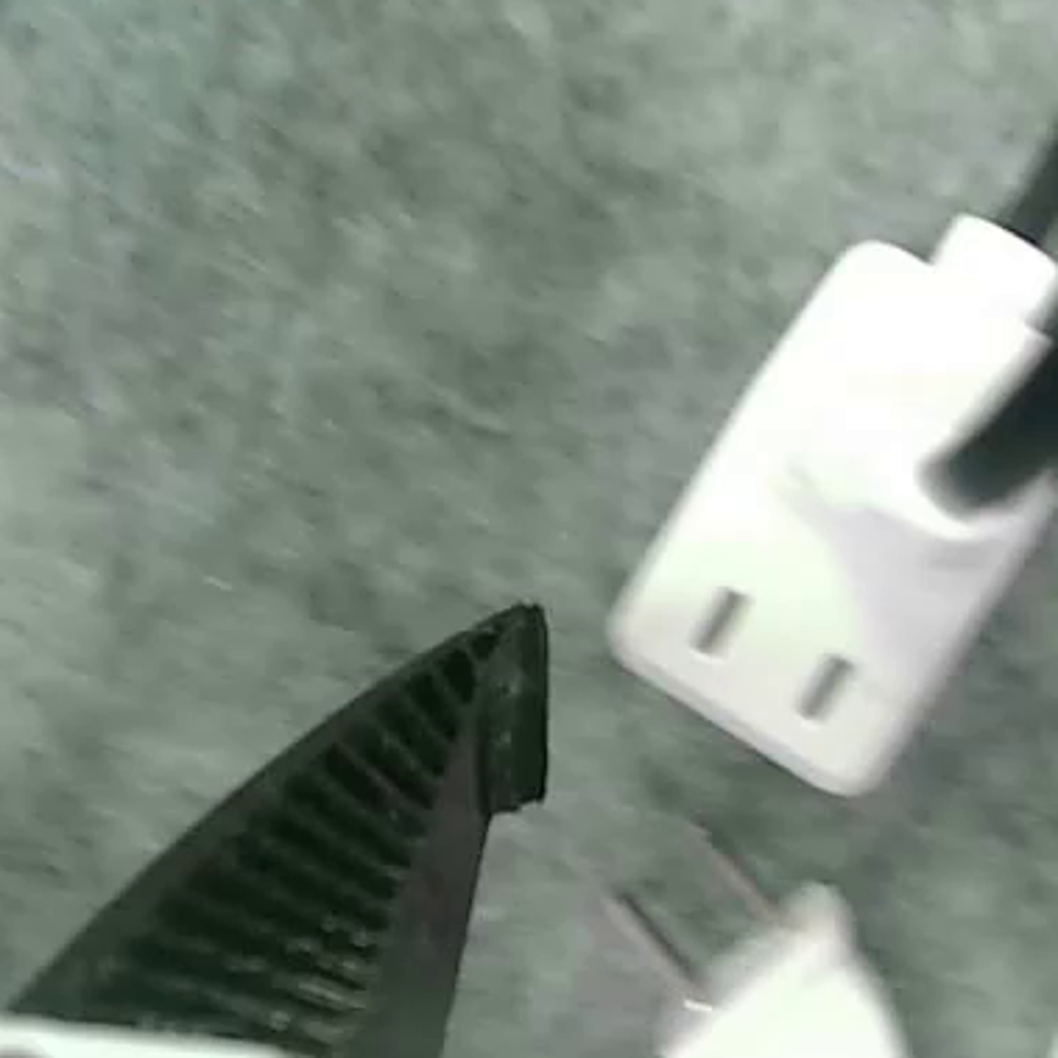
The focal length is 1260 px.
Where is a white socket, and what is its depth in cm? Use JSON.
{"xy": [824, 562], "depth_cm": 14.4}
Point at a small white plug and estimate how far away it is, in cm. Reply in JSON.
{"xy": [788, 1006], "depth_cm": 14.4}
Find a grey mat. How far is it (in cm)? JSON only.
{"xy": [152, 286], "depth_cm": 15.2}
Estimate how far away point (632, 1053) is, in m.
0.157
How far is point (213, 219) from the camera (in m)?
0.151
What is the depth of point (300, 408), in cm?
15.3
